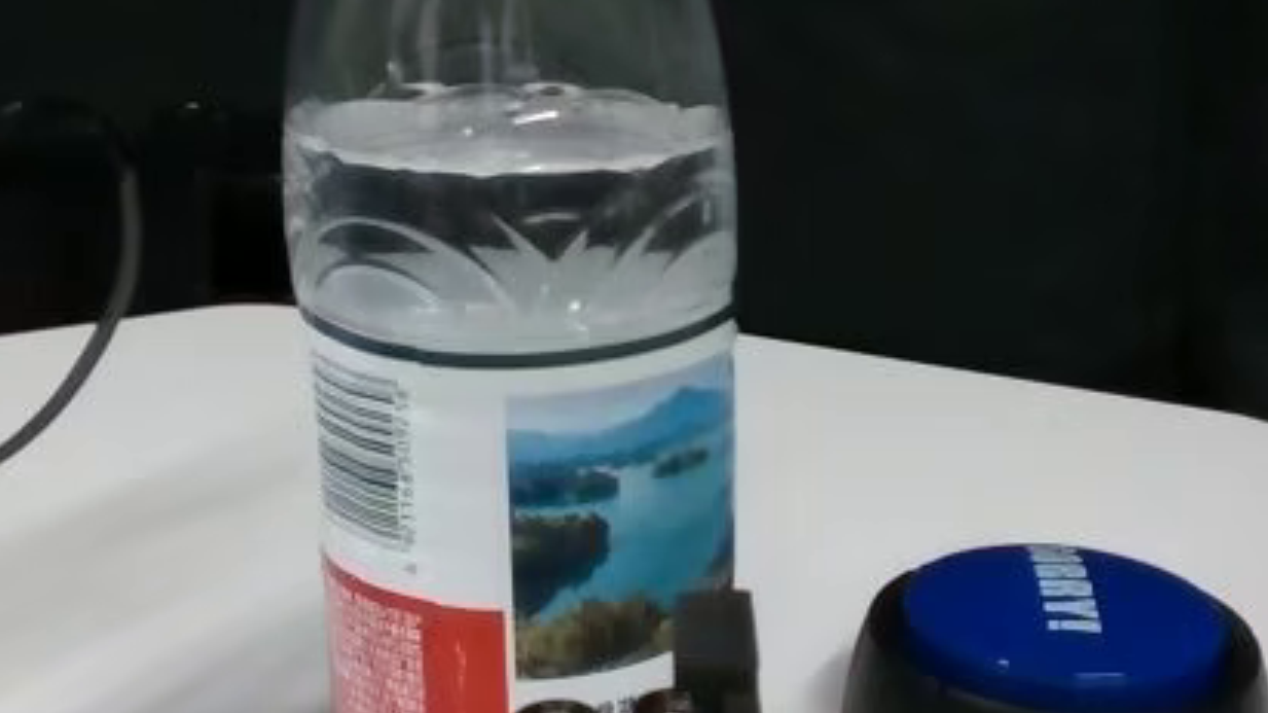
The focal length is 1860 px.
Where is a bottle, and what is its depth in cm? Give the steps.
Location: (504, 152)
Edges: (310, 328), (732, 328)
Apparent size = 732 − 310 = 422 px
True size ≈ 5.8 cm
Depth = focal length × true size / apparent size = 1860 × 5.8 / 422 = 25.6 cm
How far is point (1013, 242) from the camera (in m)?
0.626
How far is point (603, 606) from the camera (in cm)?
25.4
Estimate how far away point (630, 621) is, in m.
0.257
